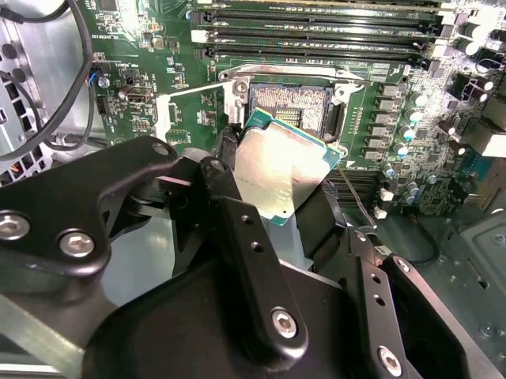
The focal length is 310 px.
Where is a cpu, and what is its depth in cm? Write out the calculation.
Pixel: (277, 163)
Endpoints: (236, 150), (313, 189)
Size in pixels = √((313 − 236)² + (189 − 150)²) = 86 px
Physical size ≈ 4.0 cm
Depth = focal length × physical size / size in pixels = 310 × 4.0 / 86 = 14.4 cm
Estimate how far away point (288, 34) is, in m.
0.201
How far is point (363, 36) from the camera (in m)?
0.201
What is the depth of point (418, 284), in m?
0.103
